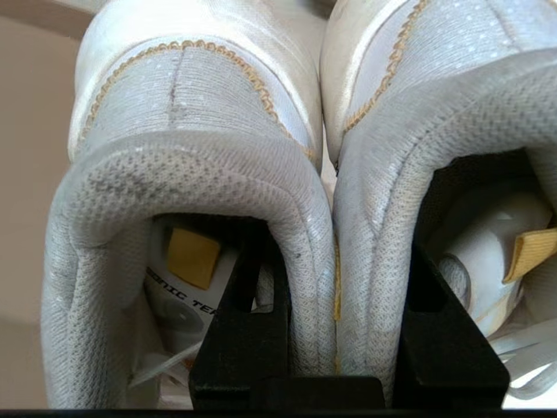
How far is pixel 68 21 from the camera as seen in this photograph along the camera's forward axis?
466 mm

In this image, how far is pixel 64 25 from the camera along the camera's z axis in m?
0.464

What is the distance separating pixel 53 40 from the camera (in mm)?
458

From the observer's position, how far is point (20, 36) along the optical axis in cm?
45.5

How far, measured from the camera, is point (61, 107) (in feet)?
1.365

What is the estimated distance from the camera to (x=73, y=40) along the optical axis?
45.9 centimetres

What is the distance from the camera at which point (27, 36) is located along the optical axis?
1.496 feet

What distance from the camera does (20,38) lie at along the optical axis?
17.90 inches
